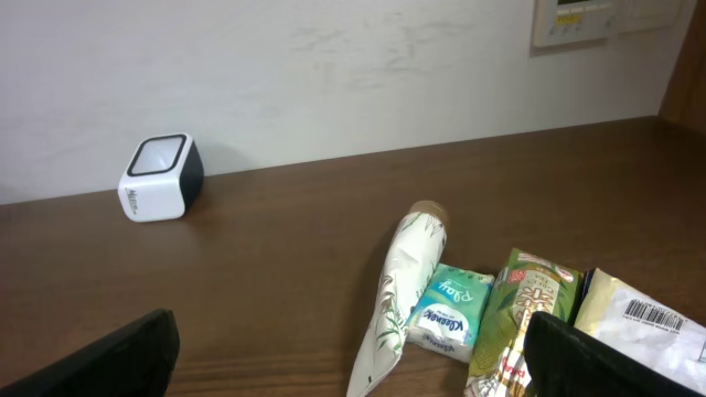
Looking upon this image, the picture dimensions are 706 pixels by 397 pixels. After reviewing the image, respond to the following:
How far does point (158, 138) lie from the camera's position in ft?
1.827

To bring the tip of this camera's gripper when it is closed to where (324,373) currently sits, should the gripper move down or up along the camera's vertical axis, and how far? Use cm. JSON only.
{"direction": "down", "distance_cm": 10.0}

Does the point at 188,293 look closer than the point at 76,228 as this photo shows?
Yes

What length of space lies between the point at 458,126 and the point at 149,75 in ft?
1.655

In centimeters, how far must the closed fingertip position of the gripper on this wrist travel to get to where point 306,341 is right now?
22.8

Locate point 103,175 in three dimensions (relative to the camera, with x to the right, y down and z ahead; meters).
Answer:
(-0.435, -0.038, 0.626)

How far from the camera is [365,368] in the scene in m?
0.233

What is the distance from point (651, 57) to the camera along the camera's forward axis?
57.3 cm

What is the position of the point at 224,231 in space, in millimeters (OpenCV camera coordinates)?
(-164, 44, 468)

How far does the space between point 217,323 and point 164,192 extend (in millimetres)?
244

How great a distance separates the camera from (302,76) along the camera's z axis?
0.560m

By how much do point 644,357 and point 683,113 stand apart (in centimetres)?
59.1

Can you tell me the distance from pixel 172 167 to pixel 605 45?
2.248 ft

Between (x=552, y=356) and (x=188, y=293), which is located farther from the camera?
(x=188, y=293)

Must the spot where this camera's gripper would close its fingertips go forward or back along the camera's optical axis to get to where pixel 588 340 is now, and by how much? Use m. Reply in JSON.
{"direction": "back", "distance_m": 0.020}

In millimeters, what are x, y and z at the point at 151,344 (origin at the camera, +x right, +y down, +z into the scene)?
(-46, 34, 83)

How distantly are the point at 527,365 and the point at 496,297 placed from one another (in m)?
0.178

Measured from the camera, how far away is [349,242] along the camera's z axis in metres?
0.416

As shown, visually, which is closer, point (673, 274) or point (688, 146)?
point (673, 274)

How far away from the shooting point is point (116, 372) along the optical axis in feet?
0.234

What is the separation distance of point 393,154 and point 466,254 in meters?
0.279

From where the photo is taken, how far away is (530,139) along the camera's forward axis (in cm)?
60.0

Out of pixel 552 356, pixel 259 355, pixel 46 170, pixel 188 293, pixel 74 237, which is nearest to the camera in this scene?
pixel 552 356

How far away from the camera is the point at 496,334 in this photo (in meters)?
0.234

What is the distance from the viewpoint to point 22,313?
37.7cm

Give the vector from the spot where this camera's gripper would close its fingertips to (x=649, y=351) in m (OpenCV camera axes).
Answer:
(0.168, 0.051, 0.104)

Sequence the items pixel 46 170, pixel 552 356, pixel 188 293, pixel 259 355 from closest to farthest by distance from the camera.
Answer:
pixel 552 356 → pixel 259 355 → pixel 188 293 → pixel 46 170
